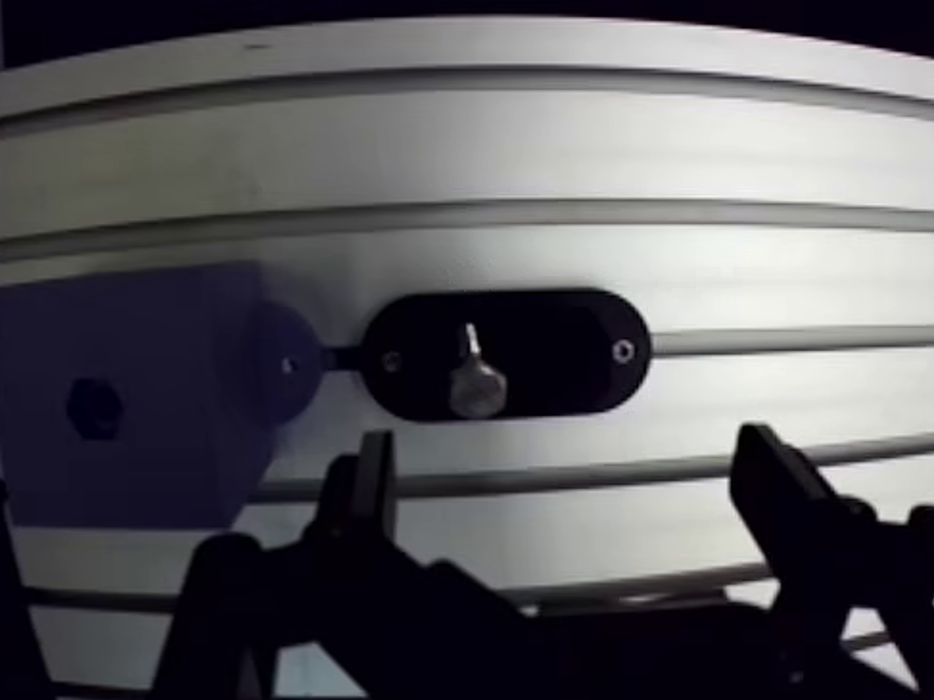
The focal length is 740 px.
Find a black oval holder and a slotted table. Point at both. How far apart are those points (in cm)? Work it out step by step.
Black oval holder: at (589, 355), depth ≈ 25.5 cm
Slotted table: at (589, 142), depth ≈ 25.6 cm
Difference across the image ≈ 7.8 cm
Depth difference = 25.6 − 25.5 = 0.1 cm
Distance = √(difference across the image² + depth difference²) = √(7.8² + 0.1²) = 7.8 cm
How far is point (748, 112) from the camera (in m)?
0.254
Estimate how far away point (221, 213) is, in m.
0.256
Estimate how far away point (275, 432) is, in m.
0.266
